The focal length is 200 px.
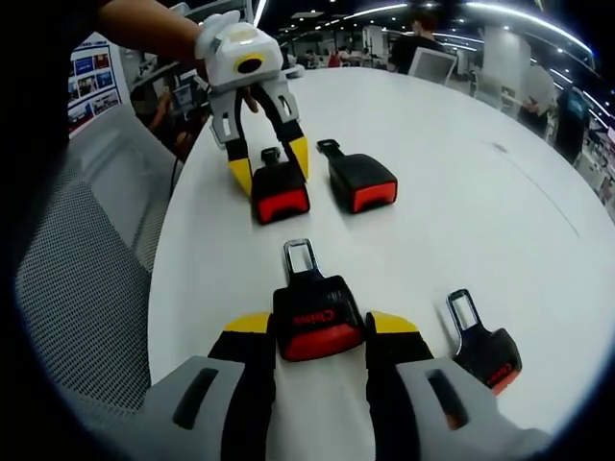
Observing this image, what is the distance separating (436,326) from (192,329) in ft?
0.590

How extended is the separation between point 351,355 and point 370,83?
2.956 ft

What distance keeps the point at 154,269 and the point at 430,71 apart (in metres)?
1.689

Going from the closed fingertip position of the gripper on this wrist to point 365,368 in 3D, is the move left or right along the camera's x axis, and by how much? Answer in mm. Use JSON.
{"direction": "right", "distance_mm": 27}

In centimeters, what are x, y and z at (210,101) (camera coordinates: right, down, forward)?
(-10.8, -13.3, 16.3)

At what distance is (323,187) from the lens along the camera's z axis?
0.215 m

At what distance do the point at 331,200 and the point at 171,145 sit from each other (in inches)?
65.83

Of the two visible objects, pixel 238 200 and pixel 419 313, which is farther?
pixel 238 200

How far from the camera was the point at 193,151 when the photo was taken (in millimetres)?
368

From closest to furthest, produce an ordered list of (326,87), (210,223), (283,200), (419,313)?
(419,313) < (283,200) < (210,223) < (326,87)

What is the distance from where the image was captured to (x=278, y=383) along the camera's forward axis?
0.098 meters

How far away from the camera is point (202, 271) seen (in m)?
0.161

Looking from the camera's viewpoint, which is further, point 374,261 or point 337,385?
point 374,261

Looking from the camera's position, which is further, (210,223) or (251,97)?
(251,97)

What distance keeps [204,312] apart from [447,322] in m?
0.181

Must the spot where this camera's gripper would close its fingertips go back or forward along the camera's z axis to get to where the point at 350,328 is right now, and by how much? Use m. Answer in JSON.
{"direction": "back", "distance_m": 0.028}

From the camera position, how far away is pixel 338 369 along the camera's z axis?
3.99 inches

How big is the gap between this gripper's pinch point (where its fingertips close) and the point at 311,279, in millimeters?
28

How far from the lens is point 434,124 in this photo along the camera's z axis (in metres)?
0.325

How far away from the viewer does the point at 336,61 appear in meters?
3.653

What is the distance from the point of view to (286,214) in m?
0.187

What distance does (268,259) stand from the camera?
6.38 inches

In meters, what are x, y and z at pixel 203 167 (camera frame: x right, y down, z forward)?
(-0.188, -0.102, 0.299)

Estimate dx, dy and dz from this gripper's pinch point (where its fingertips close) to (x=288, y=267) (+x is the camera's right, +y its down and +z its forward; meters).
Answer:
(-0.023, -0.032, 0.024)

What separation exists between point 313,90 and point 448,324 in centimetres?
74.6

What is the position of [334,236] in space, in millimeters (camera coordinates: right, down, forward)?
(18, 8, 170)

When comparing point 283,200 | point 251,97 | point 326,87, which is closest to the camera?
point 283,200
